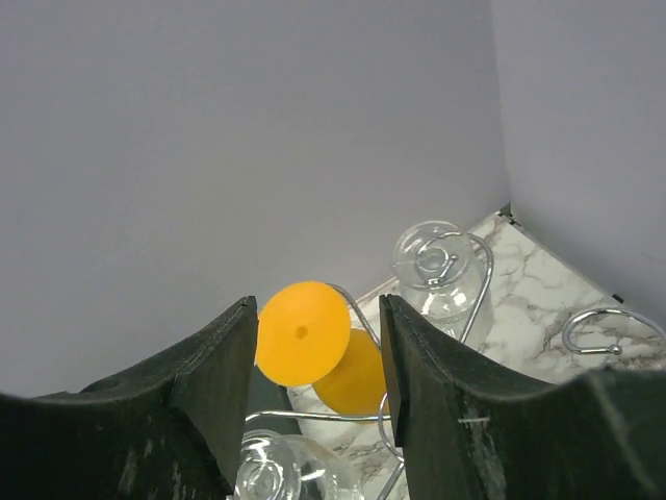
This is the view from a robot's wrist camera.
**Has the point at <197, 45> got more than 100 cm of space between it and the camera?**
Nope.

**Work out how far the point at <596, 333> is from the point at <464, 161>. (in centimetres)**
Approximately 30.8 cm.

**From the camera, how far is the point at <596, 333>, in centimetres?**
Approximately 53.3 cm.

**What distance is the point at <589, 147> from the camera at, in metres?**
Approximately 0.491 m.

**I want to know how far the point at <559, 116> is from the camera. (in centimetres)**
Approximately 50.7 cm.

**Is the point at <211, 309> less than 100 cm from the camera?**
Yep.

